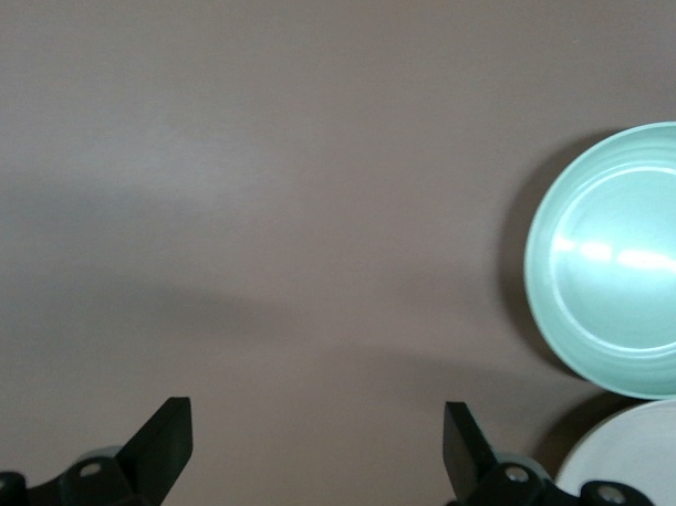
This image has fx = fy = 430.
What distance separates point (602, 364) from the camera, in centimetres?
31.4 cm.
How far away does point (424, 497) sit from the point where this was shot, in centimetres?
34.3 cm.
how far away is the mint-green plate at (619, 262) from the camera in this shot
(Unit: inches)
12.5 in.
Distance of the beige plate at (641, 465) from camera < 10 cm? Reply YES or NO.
NO.
